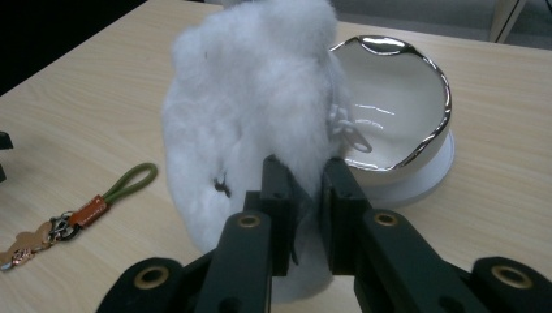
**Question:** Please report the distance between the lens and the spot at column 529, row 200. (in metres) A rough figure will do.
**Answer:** 0.26 m.

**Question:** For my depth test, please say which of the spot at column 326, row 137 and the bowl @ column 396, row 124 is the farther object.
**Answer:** The bowl @ column 396, row 124.

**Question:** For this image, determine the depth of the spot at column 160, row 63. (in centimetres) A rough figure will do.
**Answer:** 48 cm.

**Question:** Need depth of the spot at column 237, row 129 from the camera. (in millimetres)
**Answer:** 130 mm.

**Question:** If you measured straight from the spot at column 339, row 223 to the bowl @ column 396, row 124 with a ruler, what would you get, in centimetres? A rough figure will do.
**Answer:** 14 cm.

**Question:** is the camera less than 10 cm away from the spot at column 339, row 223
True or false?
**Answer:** True.

